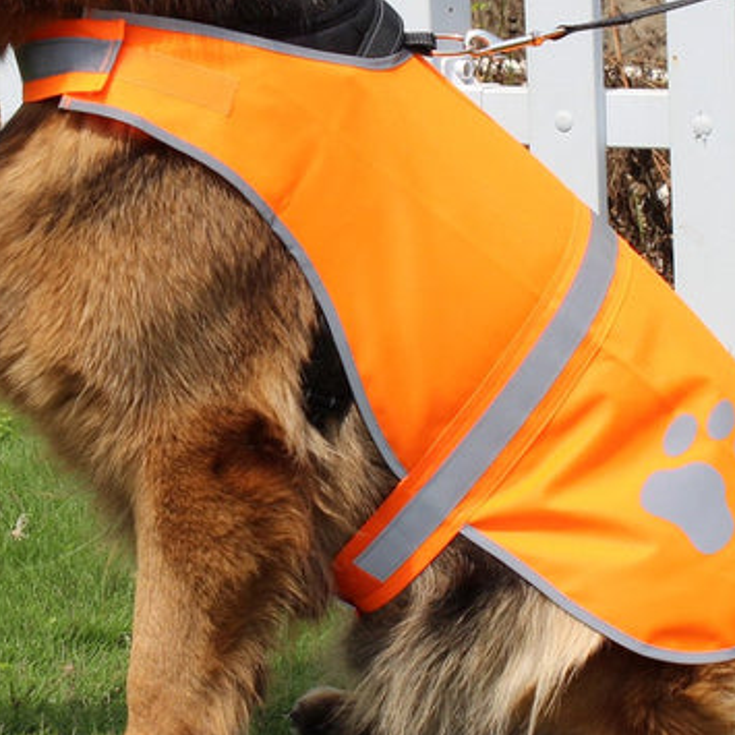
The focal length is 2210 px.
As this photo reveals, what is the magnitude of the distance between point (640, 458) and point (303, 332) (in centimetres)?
56

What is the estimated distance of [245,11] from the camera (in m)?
3.43

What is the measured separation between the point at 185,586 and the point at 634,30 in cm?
567

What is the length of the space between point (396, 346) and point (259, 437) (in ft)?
0.83

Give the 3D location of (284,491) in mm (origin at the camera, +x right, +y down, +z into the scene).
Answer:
(-128, 191, 3425)

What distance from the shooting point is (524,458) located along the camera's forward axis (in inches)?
136

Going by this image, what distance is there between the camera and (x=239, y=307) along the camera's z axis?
340 cm

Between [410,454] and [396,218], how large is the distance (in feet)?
1.21

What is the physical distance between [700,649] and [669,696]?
10 centimetres

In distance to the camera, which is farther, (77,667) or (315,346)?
(77,667)

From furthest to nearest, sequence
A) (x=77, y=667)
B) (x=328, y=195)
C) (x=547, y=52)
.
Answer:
(x=547, y=52)
(x=77, y=667)
(x=328, y=195)

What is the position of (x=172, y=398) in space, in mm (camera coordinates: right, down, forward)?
(-298, 47, 3390)

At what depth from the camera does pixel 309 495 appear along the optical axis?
347cm

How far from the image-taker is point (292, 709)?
13.4ft

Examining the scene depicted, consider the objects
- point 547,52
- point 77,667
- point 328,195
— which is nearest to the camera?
point 328,195

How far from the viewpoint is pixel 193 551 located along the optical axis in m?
3.41

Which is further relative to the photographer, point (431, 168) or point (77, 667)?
point (77, 667)

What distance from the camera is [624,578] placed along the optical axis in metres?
3.39

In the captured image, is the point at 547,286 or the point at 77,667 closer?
the point at 547,286

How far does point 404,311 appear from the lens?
11.2ft

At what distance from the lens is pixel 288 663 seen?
4.40 m

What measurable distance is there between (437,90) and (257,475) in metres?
0.69

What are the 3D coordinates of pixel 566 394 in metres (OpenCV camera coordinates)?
(0.31, 0.04, 3.45)
